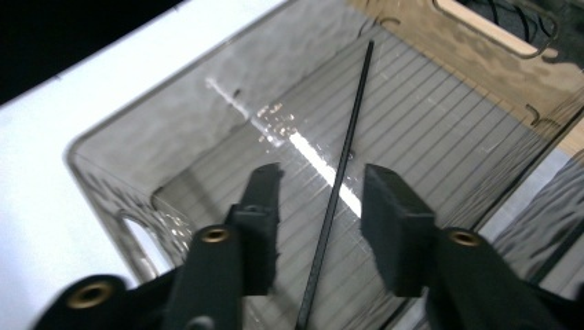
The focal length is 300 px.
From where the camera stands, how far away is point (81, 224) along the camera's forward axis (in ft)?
0.688

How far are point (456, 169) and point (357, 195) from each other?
70 mm

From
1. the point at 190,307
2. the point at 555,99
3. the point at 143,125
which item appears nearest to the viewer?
the point at 190,307

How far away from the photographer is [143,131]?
171 millimetres

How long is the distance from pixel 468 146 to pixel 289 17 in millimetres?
150

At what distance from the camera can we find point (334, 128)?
0.221 m

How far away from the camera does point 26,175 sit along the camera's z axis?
0.753 feet

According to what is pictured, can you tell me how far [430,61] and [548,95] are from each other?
0.082 metres

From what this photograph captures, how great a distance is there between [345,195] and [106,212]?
0.136 m

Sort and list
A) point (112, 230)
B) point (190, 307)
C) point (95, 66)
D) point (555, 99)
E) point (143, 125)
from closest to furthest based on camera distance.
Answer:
point (190, 307) → point (112, 230) → point (143, 125) → point (555, 99) → point (95, 66)

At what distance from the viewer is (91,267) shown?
0.646 ft

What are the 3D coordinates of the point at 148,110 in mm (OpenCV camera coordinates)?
(-78, -31, 163)

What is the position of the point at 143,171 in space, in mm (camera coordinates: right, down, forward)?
(-95, 3, 193)

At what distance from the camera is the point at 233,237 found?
69mm

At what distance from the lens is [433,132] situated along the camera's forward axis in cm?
21.4

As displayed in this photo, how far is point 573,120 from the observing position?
0.133 meters

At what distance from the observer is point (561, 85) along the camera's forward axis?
190mm

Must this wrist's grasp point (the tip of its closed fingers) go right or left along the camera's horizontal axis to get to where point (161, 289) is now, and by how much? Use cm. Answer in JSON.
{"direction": "left", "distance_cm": 3.7}

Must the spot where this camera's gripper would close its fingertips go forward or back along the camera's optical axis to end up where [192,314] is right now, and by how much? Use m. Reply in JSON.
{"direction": "back", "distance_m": 0.064}

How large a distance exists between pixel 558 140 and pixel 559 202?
0.040 metres

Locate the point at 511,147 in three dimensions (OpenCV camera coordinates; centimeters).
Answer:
(15.2, -1.3, 20.4)

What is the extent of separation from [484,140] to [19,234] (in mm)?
334

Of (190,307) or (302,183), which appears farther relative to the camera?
(302,183)

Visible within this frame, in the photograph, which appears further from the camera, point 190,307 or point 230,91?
point 230,91

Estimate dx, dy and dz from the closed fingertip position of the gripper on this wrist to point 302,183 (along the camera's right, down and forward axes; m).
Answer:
(-0.001, 0.004, 0.094)

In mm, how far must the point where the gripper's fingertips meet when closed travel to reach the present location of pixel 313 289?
91
